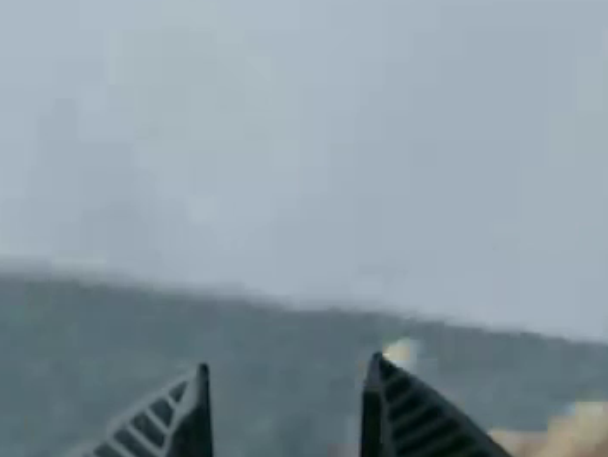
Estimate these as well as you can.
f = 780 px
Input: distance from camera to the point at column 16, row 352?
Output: 41.5cm
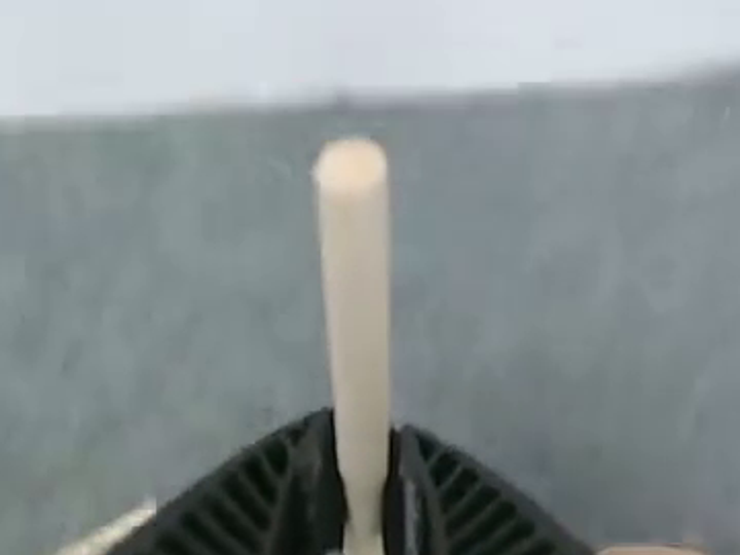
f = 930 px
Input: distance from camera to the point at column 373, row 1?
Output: 50.4cm
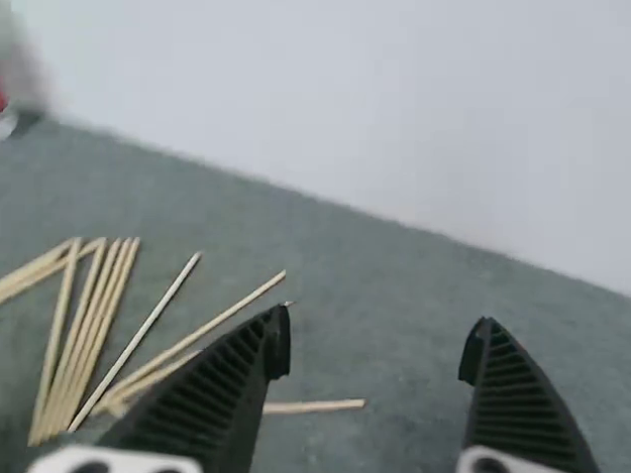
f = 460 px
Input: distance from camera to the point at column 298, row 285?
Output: 46.3cm
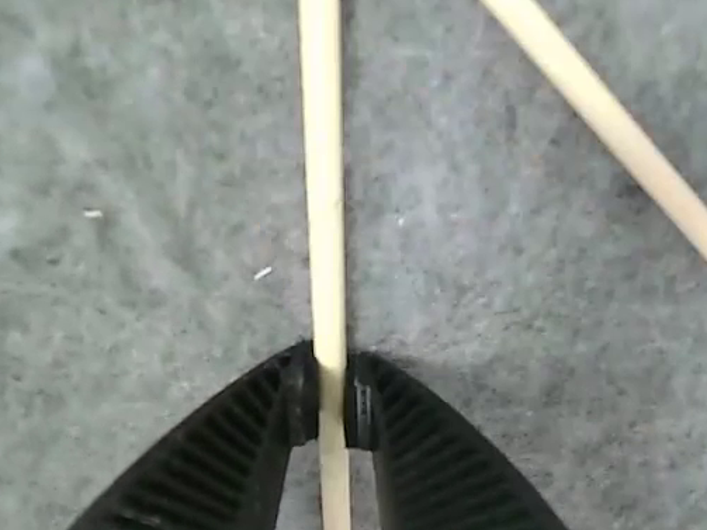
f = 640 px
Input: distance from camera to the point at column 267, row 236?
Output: 12.4cm
